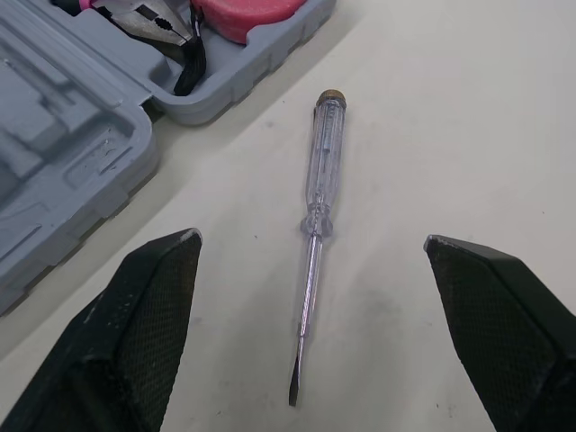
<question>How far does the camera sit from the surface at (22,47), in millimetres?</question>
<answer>155</answer>
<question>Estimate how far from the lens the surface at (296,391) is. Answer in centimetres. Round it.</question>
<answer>12</answer>
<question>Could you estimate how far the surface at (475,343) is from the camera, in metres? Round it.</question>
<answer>0.08</answer>
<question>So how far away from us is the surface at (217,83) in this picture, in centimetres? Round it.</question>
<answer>14</answer>
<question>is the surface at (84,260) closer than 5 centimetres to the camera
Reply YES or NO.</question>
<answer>NO.</answer>
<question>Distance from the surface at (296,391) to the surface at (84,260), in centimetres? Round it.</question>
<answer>9</answer>
